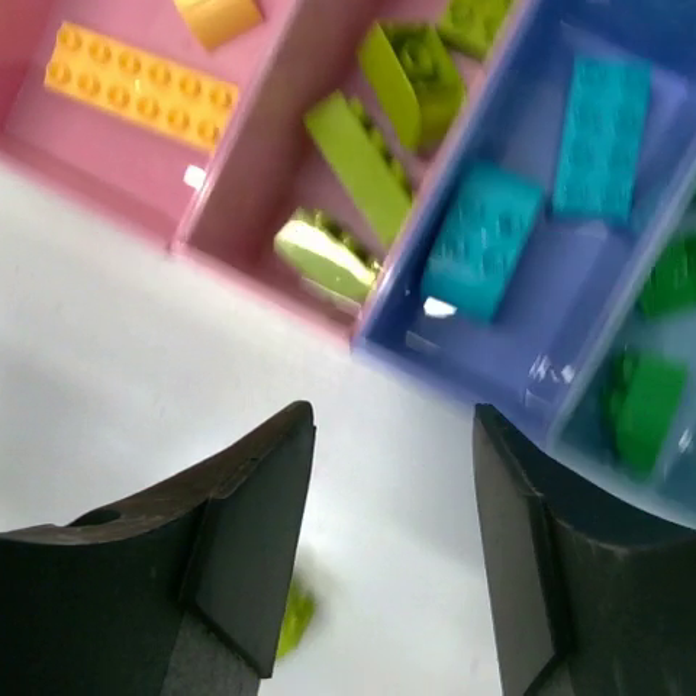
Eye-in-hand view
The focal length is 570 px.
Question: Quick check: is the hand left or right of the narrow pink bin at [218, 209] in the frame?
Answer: Right.

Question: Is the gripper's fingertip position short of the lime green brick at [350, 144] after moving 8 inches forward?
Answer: No.

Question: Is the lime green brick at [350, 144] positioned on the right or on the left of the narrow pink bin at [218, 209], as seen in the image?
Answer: Right.

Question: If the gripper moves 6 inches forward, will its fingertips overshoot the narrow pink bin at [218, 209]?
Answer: Yes.

